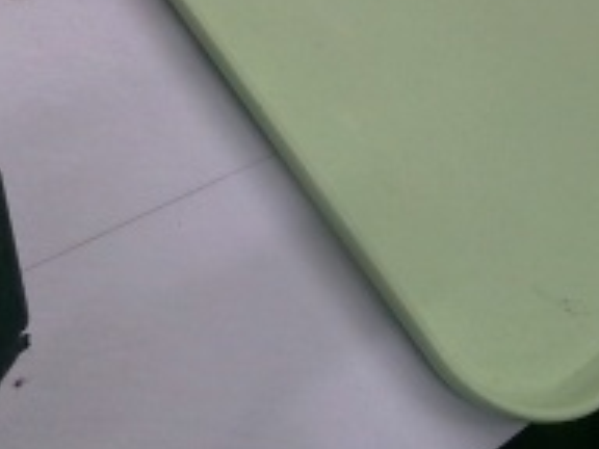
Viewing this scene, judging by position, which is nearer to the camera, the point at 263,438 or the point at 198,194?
the point at 263,438

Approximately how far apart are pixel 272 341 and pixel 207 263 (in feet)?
0.093

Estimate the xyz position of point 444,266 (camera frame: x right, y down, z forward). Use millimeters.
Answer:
(43, 13, 198)

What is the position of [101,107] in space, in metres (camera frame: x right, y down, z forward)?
(-0.059, -0.035, 0.204)

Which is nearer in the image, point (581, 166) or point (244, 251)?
point (244, 251)

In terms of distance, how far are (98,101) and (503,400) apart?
144 mm

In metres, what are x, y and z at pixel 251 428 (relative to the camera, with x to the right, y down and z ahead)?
(-0.012, 0.052, 0.169)

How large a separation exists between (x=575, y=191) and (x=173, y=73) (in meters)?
0.136

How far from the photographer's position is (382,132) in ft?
0.709

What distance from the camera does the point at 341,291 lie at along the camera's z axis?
0.633 feet

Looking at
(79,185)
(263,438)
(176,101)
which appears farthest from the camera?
(176,101)

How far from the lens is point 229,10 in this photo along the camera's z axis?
0.741ft

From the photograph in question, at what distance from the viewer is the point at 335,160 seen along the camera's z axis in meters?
0.207

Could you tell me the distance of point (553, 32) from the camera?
255 millimetres

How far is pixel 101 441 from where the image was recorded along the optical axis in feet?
0.524

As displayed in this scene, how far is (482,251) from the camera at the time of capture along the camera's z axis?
20.4 centimetres

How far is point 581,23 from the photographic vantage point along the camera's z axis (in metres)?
0.261

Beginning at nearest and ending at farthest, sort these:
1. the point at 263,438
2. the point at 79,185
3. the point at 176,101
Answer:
1. the point at 263,438
2. the point at 79,185
3. the point at 176,101

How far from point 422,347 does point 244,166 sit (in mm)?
75

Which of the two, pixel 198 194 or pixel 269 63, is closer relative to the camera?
pixel 198 194

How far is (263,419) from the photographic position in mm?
170

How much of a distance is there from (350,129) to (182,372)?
9.2cm

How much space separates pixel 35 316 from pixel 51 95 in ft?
0.229
